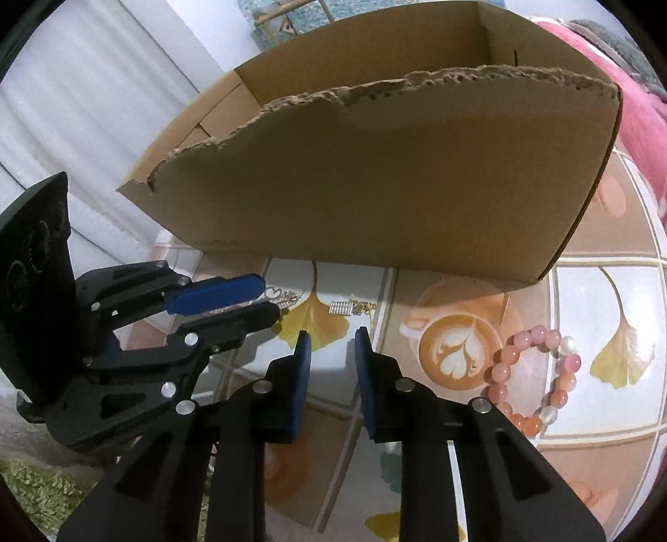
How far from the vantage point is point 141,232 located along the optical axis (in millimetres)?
1028

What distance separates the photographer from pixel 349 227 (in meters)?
0.12

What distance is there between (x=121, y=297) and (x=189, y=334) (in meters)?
0.06

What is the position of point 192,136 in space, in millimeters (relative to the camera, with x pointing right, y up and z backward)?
(-146, 147, -212)

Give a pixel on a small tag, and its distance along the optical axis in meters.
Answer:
[347, 307], 0.150 meters

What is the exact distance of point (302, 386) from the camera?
0.285 ft

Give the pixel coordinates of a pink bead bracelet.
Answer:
[537, 375]

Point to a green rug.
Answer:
[37, 491]

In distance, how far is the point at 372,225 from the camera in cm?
11.3

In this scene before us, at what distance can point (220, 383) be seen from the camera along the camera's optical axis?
0.529 ft

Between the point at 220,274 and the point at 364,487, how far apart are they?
0.20 meters

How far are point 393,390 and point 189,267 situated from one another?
0.24 metres

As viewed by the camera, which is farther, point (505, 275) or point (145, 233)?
point (145, 233)

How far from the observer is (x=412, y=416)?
2.48 inches

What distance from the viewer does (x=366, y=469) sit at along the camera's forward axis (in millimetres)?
102

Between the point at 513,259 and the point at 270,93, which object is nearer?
the point at 513,259

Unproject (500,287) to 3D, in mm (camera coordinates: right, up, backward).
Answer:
(92, -6, -117)

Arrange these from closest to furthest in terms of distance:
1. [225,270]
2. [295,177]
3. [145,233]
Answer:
[295,177], [225,270], [145,233]

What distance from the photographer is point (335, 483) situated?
10.3 centimetres

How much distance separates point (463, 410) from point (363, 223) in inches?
3.40
